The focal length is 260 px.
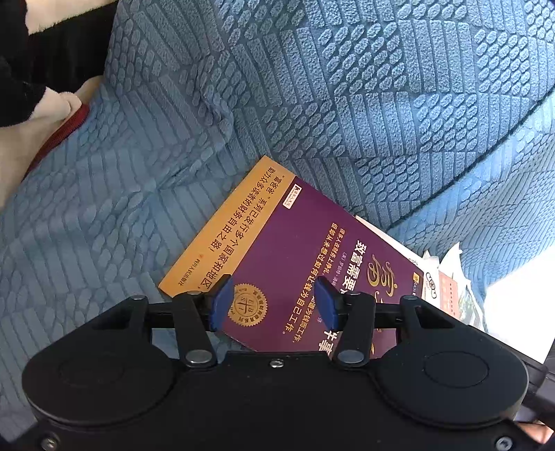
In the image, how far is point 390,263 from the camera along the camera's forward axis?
244 millimetres

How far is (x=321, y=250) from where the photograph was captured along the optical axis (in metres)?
0.21

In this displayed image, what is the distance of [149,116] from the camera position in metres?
0.20

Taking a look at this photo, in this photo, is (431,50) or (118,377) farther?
(431,50)

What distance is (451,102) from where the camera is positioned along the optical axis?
16.2cm

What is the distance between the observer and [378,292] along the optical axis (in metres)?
0.22

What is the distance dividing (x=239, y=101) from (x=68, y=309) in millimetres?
197

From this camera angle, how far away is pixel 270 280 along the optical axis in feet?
0.60

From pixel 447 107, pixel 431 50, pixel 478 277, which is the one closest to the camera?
pixel 431 50

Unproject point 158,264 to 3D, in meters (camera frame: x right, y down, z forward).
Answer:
(-0.080, 0.028, 0.161)

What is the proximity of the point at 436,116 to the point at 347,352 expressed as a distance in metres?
0.20

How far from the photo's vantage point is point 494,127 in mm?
161

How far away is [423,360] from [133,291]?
0.520ft

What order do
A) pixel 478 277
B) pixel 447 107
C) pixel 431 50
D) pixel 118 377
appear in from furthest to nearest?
pixel 478 277
pixel 447 107
pixel 431 50
pixel 118 377

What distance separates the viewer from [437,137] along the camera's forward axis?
0.613 feet

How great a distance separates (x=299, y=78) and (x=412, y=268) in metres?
0.22

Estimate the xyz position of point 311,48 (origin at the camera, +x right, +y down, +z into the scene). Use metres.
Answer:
(0.024, -0.124, 0.157)

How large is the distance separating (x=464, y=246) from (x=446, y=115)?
0.23 m

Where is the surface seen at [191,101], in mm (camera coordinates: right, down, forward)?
(-74, -103, 198)

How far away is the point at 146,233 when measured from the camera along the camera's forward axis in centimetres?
16.4

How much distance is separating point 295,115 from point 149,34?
139mm

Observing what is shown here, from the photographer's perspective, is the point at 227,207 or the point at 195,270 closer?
the point at 195,270

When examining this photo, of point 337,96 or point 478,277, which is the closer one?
point 337,96
